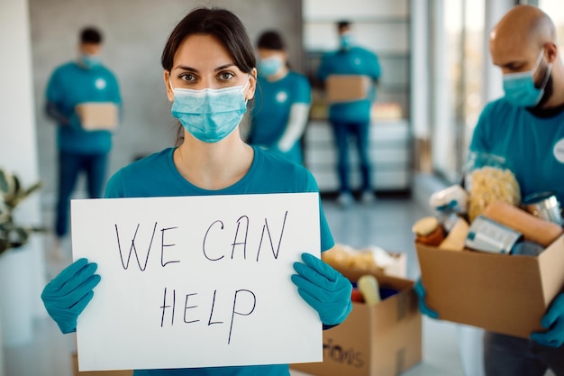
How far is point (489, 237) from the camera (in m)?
1.91
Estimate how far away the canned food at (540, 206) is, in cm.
189.6
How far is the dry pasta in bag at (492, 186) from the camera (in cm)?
207.4
